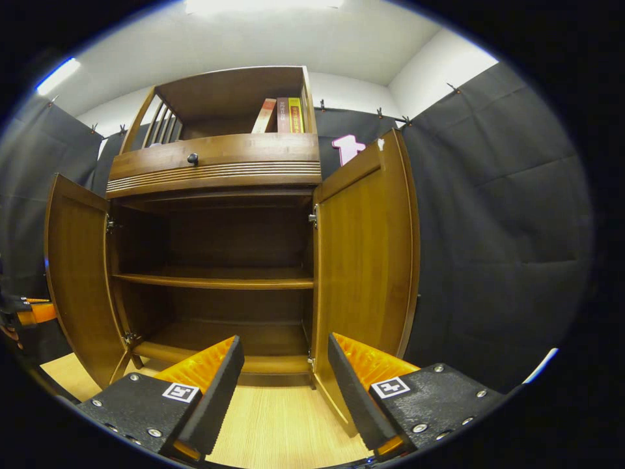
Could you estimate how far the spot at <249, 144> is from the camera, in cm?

The camera is 42.9 centimeters from the spot at <249, 144>.

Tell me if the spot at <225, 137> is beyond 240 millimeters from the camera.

Yep

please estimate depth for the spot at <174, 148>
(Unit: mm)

About 392 millimeters.

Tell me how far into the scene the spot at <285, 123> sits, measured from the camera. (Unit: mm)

About 619 millimeters from the camera.

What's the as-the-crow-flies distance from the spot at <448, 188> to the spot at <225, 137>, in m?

Roughly 1.014 meters in a straight line.

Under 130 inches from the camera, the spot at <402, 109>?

Yep

